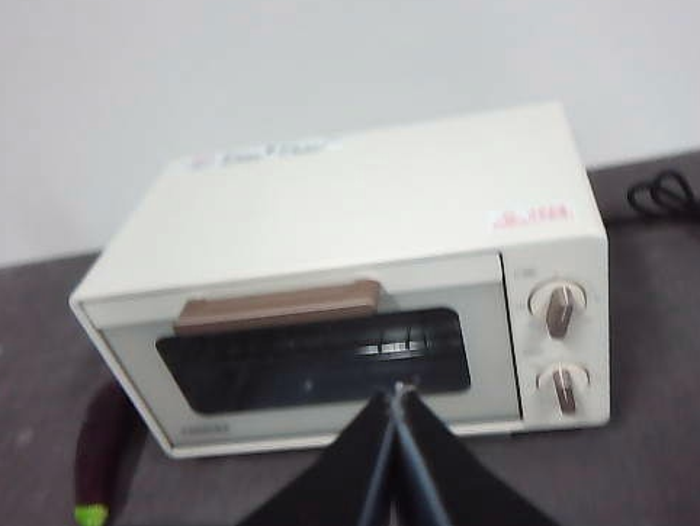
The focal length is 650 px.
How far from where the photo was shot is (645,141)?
819mm

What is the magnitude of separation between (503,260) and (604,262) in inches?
2.43

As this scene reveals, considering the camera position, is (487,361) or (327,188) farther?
(327,188)

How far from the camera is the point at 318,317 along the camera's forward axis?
41.3 centimetres

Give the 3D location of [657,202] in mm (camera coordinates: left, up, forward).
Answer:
(-336, 66, 697)

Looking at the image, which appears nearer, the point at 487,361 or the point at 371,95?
the point at 487,361

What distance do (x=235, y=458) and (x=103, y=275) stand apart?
0.20m

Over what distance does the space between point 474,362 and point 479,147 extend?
0.17 meters

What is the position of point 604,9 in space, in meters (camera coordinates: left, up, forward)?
(-0.285, 0.284, 0.724)

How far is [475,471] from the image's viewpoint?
94 millimetres

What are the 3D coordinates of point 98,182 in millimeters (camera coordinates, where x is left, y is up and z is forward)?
(329, 105, 893)

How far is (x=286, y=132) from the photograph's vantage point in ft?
2.75

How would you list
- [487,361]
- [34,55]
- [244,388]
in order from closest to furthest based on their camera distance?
[487,361] → [244,388] → [34,55]

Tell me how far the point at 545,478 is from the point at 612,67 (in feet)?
1.67

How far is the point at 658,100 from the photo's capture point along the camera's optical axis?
2.572 ft

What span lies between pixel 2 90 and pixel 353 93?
418 mm

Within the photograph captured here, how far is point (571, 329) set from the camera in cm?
42.5

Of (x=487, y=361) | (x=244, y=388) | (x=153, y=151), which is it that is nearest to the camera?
(x=487, y=361)

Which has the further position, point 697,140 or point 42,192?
point 42,192

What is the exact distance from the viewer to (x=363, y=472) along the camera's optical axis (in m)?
0.09

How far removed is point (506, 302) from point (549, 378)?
76 millimetres

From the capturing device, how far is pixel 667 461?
0.47m

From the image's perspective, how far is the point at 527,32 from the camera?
0.75 meters
